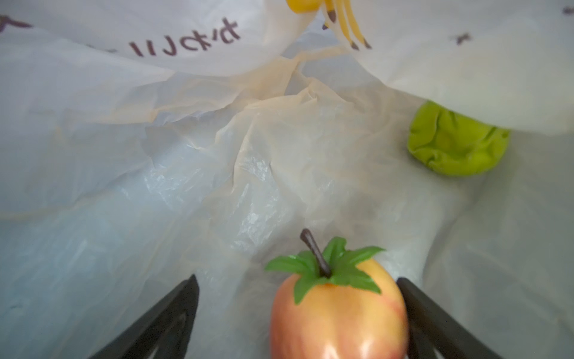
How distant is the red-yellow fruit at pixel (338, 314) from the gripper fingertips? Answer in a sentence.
I'd put it at 27 mm.

